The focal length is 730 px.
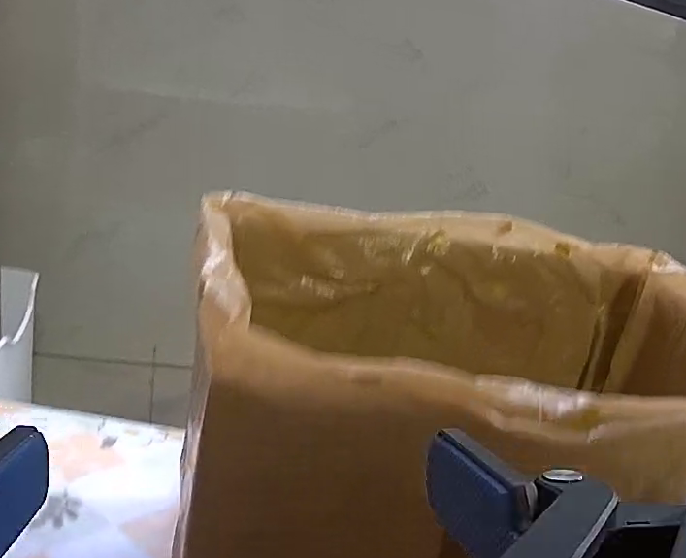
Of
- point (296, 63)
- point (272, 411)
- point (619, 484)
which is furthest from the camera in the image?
point (296, 63)

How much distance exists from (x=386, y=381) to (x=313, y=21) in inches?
49.60

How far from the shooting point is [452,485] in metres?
0.13

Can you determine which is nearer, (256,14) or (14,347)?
(14,347)

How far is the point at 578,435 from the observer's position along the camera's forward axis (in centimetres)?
25.5

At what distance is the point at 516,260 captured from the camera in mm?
448

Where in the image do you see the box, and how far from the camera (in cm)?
[405,485], 25.7 cm

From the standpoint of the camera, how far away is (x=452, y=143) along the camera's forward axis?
5.025 ft

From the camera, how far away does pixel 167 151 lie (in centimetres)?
140.9

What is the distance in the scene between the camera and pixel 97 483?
0.48 meters

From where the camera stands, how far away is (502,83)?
4.924 ft

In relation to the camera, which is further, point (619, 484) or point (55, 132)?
point (55, 132)

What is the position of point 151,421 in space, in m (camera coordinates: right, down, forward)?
(-0.440, 0.336, 1.615)

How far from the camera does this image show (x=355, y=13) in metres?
1.39

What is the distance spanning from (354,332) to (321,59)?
107.7 cm

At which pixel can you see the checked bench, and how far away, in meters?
(94, 485), 0.479 meters

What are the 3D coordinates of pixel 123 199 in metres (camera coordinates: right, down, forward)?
(-0.448, -0.164, 1.423)

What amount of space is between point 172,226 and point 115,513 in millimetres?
1068

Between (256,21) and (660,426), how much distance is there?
1.26 meters
